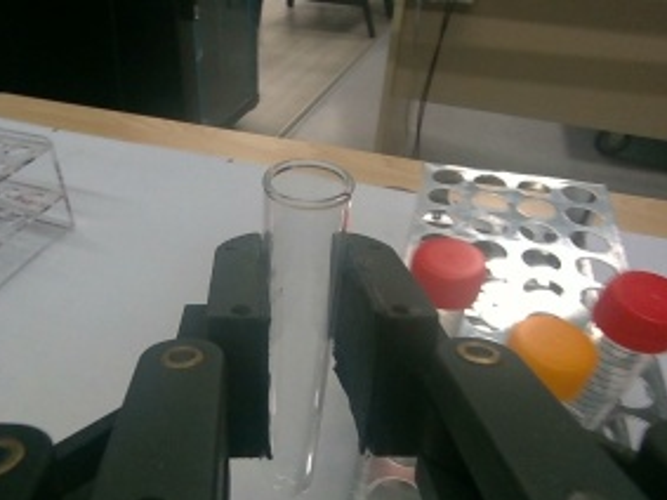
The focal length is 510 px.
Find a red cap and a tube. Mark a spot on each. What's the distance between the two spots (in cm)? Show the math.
Red cap: at (644, 310), depth ≈ 12.7 cm
Tube: at (307, 185), depth ≈ 8.7 cm
Offset across the image ≈ 9.1 cm
Depth offset = 12.7 - 8.7 = 4.0 cm
Total distance = √(offset across the image² + depth offset²) = √(9.1² + 4.0²) = 9.9 cm
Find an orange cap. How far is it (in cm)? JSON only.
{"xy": [552, 347], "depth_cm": 12.7}
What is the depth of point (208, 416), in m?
0.06
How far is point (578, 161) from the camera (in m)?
1.89
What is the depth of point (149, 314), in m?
0.32
